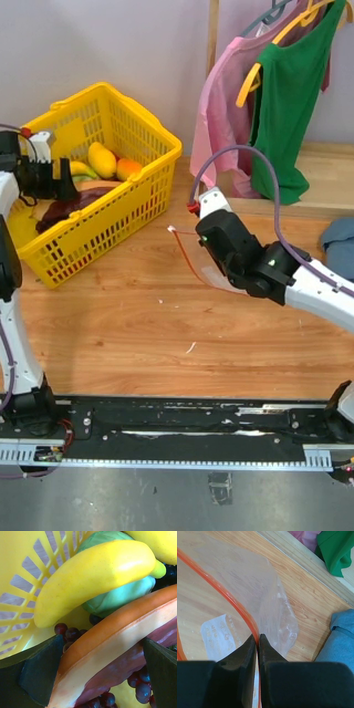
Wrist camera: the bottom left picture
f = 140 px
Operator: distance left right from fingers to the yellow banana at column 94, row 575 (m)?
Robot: 0.006 m left.
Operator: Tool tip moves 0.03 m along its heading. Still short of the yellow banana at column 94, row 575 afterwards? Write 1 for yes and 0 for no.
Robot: 0
